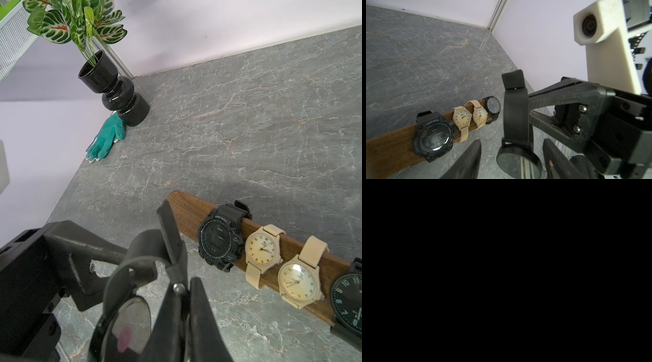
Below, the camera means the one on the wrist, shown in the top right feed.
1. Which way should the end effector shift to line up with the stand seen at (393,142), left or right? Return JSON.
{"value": "left"}
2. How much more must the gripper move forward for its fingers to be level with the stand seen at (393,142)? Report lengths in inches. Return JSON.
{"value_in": 1.0}
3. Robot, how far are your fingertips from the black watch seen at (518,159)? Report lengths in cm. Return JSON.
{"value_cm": 1.8}
